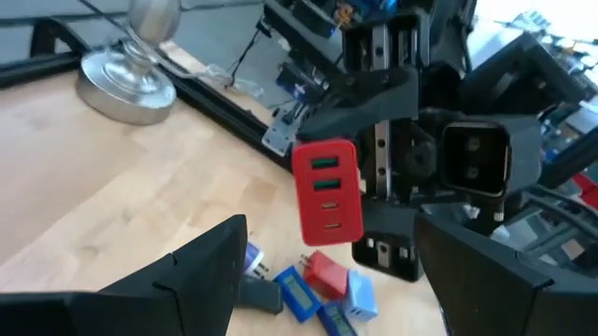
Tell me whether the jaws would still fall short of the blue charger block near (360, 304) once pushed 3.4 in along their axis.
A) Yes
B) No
A

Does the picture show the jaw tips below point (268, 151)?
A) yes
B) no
A

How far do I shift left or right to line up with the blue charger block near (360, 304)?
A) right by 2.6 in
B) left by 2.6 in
A

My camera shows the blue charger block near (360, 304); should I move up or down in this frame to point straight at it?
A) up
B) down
B

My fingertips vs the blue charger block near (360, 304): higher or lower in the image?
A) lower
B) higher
B

